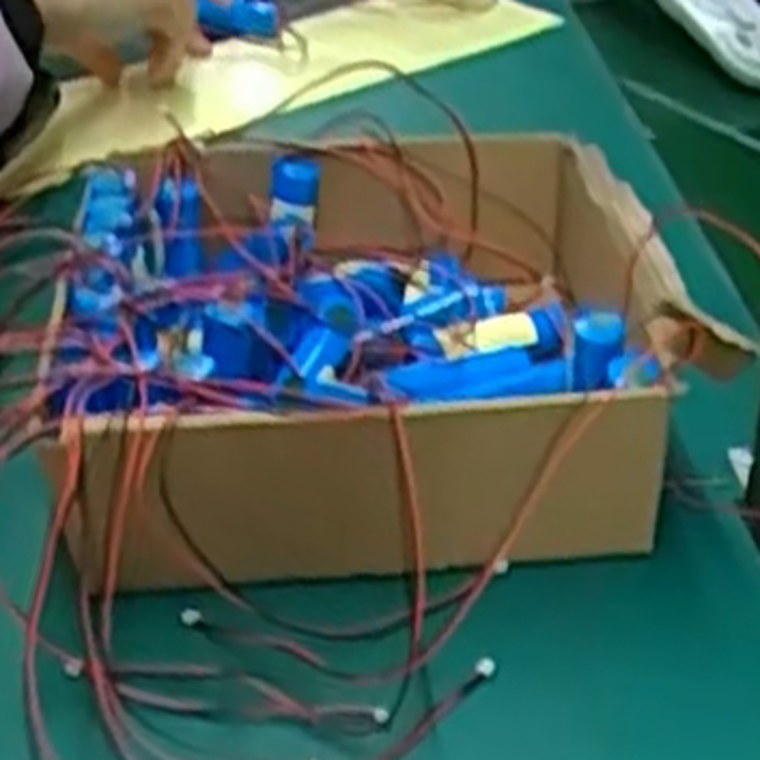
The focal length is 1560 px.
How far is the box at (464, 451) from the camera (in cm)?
58.0
